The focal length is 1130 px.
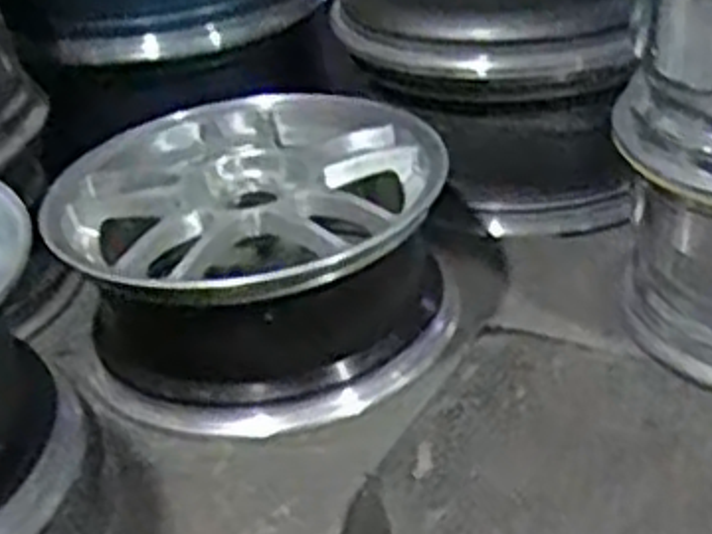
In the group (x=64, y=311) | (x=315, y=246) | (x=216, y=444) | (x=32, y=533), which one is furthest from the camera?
(x=64, y=311)

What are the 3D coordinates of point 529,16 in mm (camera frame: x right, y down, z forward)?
(227, -328, 1479)

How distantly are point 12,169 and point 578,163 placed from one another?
0.760 metres

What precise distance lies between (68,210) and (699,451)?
786 millimetres

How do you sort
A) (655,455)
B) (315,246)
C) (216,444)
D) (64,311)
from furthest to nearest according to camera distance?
(64,311)
(315,246)
(216,444)
(655,455)

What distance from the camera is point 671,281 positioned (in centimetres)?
126.5

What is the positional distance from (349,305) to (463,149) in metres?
0.350

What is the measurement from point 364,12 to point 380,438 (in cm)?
66.8

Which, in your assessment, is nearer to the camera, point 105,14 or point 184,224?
point 184,224

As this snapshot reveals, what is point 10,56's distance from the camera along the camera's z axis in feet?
4.915

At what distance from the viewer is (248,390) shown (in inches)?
49.98

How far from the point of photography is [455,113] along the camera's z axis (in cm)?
150.0

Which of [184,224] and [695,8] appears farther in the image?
[184,224]

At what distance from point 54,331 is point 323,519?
1.972 ft

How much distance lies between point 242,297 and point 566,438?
37.0 centimetres

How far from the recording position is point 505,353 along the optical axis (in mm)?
1286

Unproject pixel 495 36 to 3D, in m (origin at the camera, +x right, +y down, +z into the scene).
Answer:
(0.188, -0.311, 1.522)

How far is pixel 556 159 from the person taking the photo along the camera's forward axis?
62.21 inches

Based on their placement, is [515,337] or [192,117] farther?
[192,117]

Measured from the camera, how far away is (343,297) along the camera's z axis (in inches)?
50.06

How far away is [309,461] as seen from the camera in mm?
1177

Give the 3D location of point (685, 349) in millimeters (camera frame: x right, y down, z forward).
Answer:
(384, 96, 1299)

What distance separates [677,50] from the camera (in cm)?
112.9
